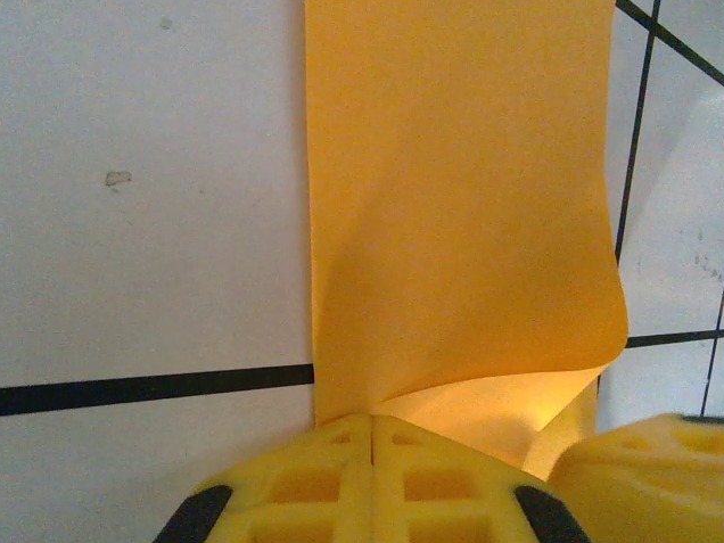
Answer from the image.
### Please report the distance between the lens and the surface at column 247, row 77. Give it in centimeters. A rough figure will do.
about 7 cm

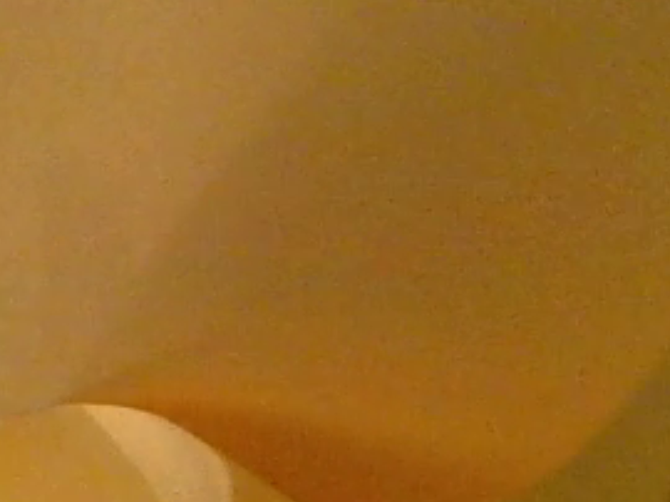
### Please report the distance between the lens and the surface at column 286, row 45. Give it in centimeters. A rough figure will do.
about 7 cm

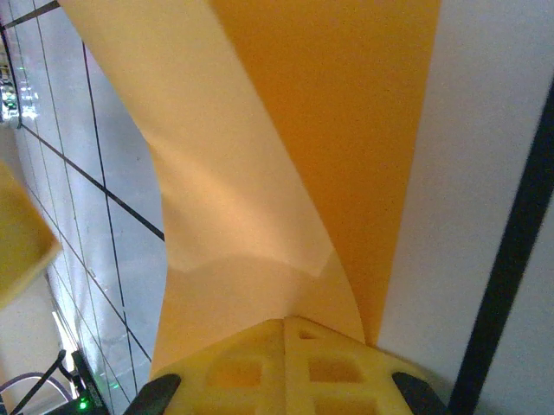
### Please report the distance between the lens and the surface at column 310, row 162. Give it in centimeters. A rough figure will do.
about 7 cm

